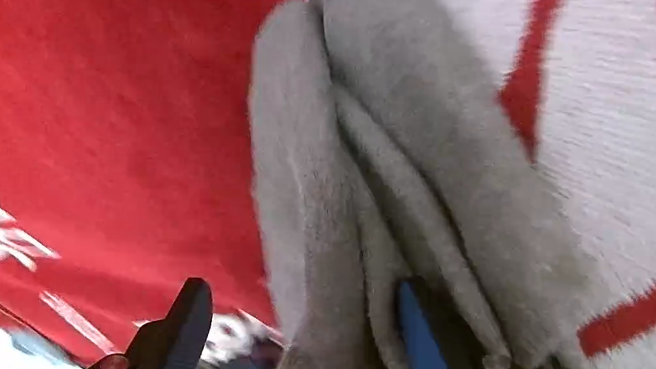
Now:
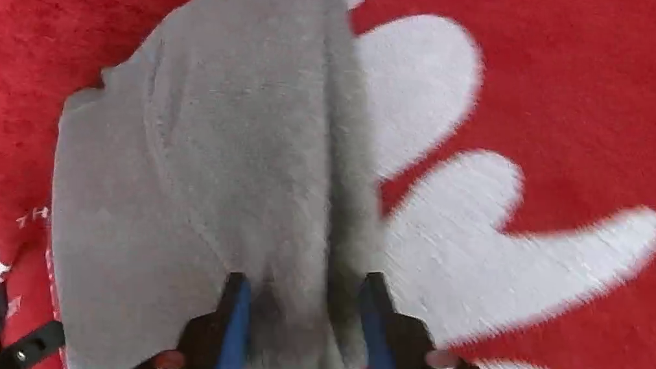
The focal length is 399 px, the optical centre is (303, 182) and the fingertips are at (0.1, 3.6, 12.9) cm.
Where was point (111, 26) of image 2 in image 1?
[227, 80]
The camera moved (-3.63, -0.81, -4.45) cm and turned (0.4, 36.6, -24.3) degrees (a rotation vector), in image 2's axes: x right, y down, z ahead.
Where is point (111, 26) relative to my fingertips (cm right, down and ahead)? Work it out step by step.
Same point in image 1: (227, 80)
Lens distortion: too large to triangulate
Estimated depth ≈ 25.2 cm
Right of the camera ≈ -14.1 cm
Down from the camera ≈ -11.4 cm
From the fingertips = (right, down, depth) − fingertips = (-14.1, -11.4, 25.2) − (0.1, 3.6, 12.9) = (-14.2, -15.0, 12.3) cm
Between the fingers? no
